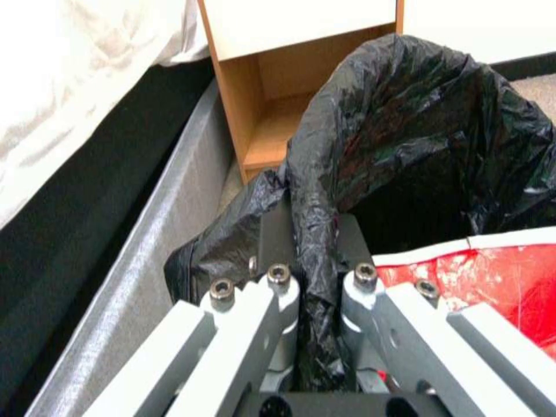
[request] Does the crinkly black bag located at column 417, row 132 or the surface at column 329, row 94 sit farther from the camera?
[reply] crinkly black bag located at column 417, row 132
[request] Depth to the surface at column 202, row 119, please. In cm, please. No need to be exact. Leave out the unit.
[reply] 68
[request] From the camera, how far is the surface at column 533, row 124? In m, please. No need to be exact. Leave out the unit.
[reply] 0.17
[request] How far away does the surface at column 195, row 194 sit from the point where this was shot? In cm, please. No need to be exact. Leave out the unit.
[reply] 61
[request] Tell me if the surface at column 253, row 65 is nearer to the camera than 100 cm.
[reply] yes
